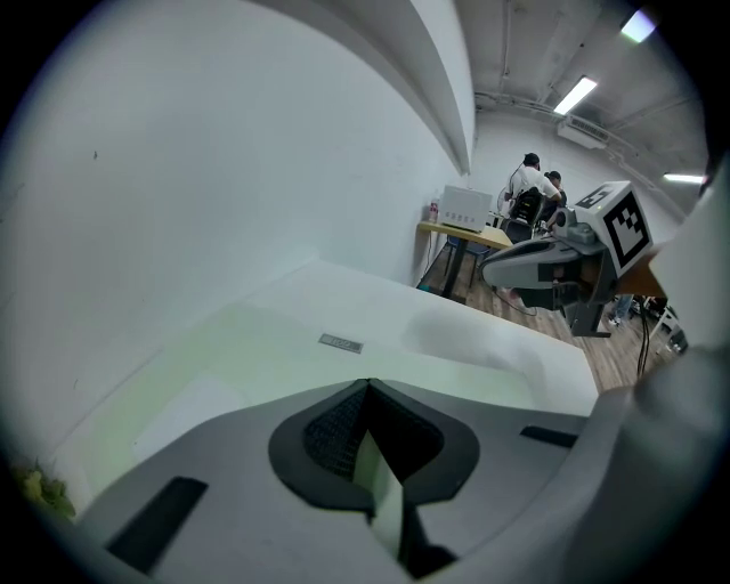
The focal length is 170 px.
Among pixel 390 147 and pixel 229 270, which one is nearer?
pixel 229 270

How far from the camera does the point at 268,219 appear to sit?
276 millimetres

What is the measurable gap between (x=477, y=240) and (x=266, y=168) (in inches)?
43.96

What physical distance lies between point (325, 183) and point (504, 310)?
2089 mm

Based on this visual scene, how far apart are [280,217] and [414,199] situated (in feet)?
2.781

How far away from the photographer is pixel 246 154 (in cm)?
19.7

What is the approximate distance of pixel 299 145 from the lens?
264 millimetres

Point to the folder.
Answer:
(257, 354)

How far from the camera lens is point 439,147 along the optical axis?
1083mm

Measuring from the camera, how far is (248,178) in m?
0.216

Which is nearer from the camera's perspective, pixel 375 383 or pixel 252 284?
pixel 375 383

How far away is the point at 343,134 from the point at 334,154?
0.068 m

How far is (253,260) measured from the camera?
277mm

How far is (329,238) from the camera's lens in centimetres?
42.9

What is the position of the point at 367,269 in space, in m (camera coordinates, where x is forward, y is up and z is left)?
(0.669, 0.089, -0.007)

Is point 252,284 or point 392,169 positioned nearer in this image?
point 252,284

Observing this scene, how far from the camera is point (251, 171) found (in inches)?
8.50

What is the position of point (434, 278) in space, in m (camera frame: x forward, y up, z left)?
(2.009, 0.165, -0.826)
